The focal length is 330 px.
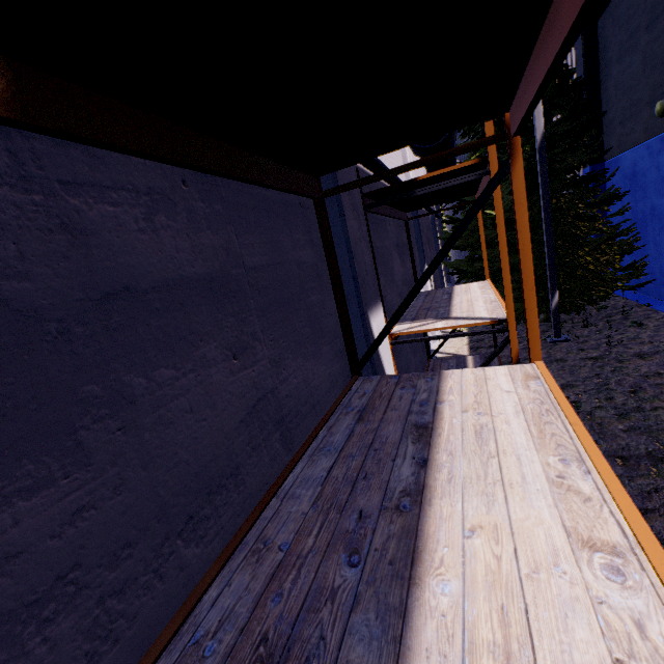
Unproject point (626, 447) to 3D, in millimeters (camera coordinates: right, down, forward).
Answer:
(4343, 1708, 4902)

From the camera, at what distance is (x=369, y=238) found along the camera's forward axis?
5023 mm

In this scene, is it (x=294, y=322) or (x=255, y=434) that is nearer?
(x=255, y=434)

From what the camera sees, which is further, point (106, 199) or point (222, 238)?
point (222, 238)

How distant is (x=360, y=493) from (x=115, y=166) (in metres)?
2.08

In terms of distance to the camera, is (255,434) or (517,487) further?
(255,434)

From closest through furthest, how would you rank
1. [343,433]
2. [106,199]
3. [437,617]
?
[437,617] < [106,199] < [343,433]

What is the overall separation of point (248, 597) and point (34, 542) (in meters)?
0.84

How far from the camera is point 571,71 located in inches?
379

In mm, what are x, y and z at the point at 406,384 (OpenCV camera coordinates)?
(734, 518, 3283)

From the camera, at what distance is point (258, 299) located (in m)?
2.40

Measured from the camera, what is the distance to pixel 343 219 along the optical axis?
3.80 m

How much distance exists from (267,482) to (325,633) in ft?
3.54

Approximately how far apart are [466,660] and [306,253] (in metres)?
2.91

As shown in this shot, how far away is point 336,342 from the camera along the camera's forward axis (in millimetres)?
3645

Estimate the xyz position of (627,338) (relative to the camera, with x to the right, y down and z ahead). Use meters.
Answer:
(7.69, 0.18, 8.65)

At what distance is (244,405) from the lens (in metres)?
2.11

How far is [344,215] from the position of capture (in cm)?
380

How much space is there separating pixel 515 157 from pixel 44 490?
3563 millimetres

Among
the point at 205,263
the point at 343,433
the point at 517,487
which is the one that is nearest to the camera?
the point at 517,487

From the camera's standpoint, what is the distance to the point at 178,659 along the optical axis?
1.25m

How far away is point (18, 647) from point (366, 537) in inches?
50.0

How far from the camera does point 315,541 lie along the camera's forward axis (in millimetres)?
1652
